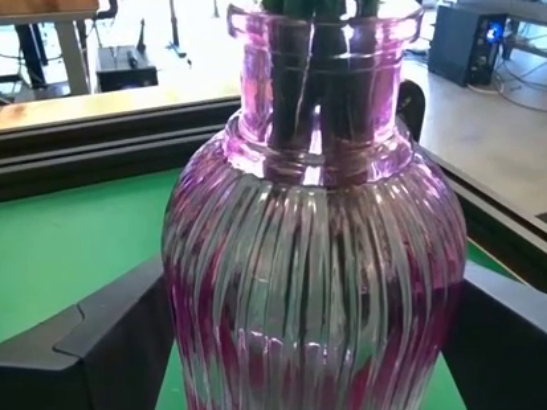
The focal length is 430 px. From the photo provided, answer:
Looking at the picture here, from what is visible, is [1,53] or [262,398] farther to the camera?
[1,53]

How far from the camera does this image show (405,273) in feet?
0.240

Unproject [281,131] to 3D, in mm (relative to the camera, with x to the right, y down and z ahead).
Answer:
(1, -12, 71)

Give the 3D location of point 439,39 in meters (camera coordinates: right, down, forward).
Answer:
(1.213, -1.218, 3.117)

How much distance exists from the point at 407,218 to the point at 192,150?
22.4 cm

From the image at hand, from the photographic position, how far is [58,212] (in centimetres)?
24.2

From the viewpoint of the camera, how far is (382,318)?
0.239ft

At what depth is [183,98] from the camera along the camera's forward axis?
398mm

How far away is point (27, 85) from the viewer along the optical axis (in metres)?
2.321

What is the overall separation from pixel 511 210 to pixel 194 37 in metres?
3.795

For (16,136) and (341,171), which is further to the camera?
(16,136)

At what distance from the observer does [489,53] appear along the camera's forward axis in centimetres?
292.1

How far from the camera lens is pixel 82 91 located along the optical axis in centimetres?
120.0

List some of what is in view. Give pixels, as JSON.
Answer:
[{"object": "ribbed pink glass vase", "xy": [313, 282]}]

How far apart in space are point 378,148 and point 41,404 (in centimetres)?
6.0

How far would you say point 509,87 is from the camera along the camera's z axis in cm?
291.0

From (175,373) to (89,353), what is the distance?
102mm

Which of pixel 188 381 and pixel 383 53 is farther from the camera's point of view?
pixel 188 381
